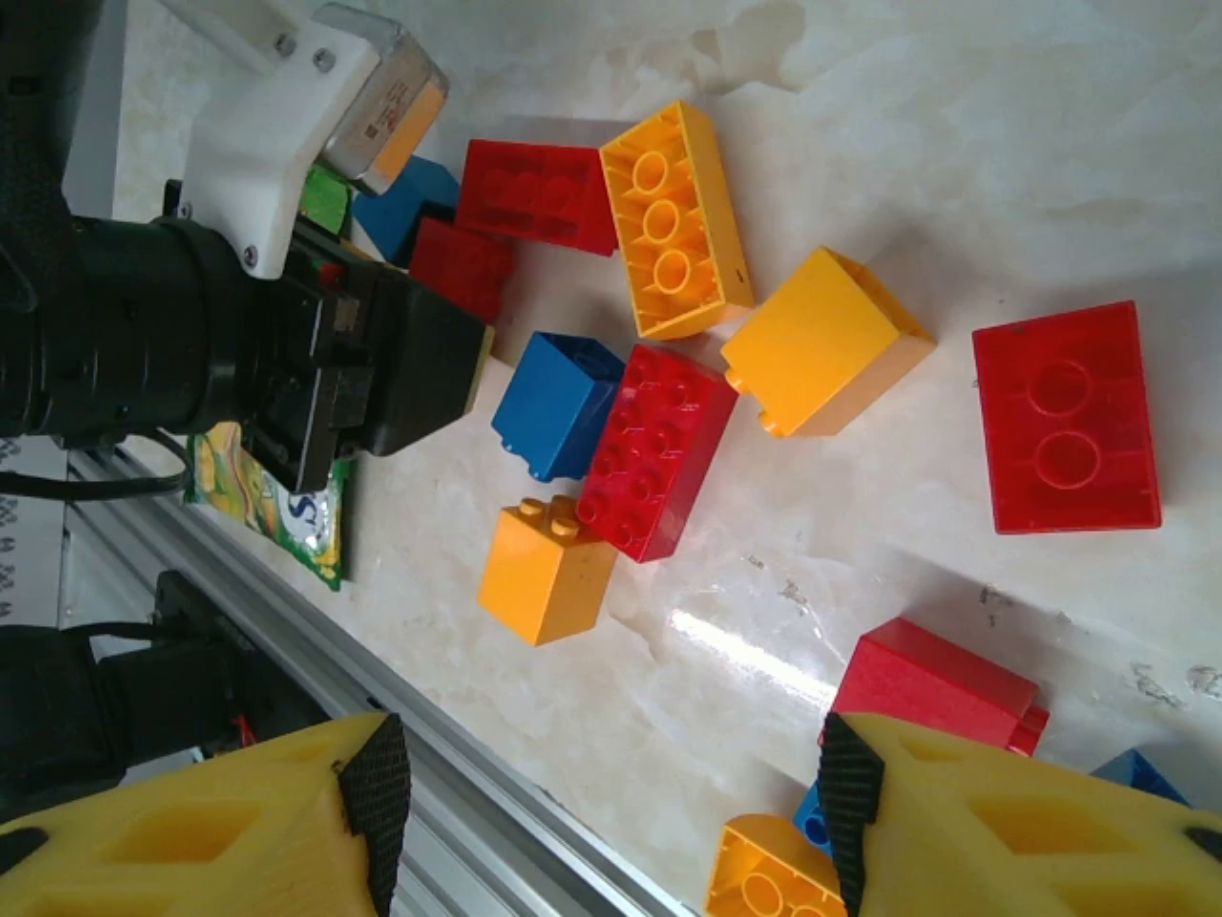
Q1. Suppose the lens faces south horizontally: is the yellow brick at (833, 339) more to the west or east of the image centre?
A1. west

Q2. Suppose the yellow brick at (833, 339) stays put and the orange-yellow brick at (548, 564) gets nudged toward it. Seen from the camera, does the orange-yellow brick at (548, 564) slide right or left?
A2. right

